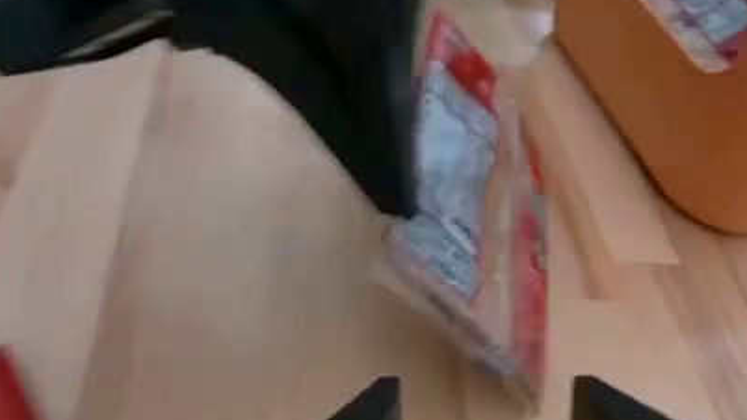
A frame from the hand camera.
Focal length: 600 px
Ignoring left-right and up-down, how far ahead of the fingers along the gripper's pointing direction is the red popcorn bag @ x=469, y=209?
0.111 metres
